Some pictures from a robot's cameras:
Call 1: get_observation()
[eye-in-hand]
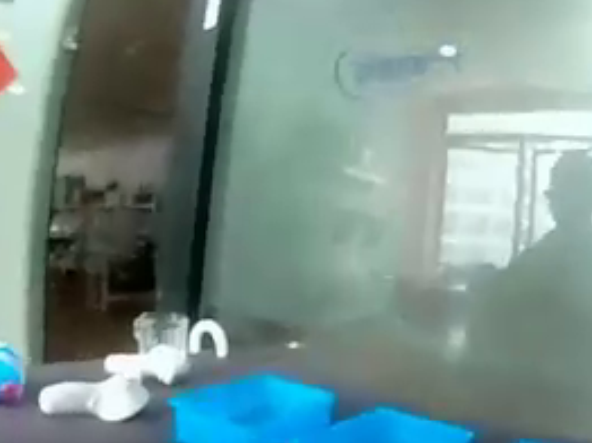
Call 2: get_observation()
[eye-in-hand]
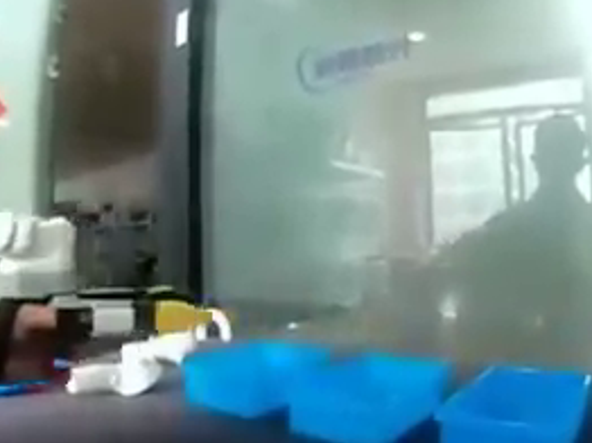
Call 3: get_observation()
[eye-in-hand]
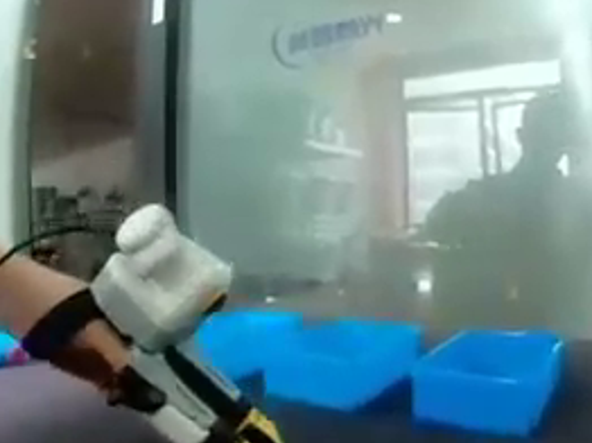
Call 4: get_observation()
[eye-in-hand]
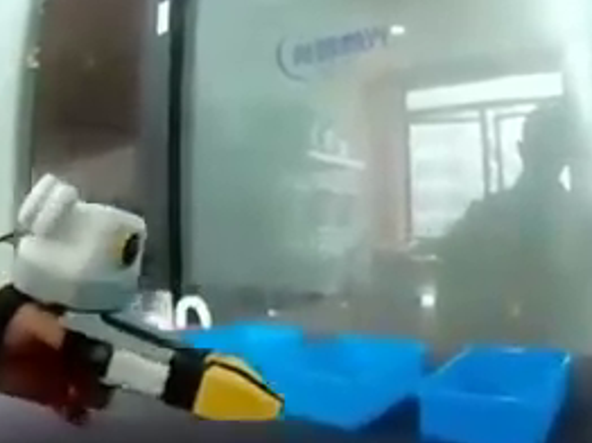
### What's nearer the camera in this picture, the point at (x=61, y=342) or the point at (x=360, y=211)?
point at (x=61, y=342)

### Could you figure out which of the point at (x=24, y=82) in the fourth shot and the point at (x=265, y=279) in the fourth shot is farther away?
point at (x=24, y=82) in the fourth shot

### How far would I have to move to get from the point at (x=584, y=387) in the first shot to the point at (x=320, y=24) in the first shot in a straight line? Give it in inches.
29.8

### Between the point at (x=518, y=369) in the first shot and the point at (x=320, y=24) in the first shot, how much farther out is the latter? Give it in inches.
10.5

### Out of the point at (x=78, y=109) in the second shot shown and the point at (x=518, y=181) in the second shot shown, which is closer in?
point at (x=518, y=181) in the second shot shown

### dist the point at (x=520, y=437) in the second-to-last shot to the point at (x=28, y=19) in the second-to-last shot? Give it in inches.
81.6

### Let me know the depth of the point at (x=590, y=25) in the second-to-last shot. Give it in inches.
22.4

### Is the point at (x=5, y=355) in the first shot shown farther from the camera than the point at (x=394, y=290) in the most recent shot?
no

